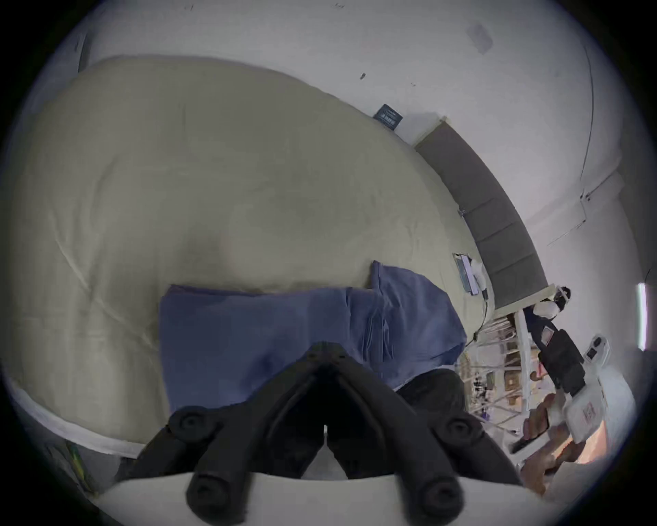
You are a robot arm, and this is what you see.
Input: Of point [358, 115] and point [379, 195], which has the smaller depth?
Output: Point [379, 195] is nearer the lens.
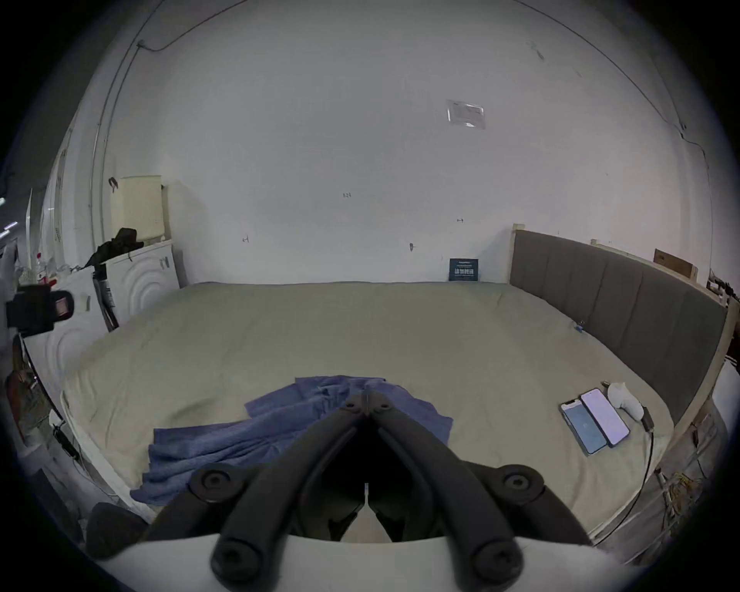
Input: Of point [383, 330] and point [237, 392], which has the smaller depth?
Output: Point [237, 392] is nearer the lens.
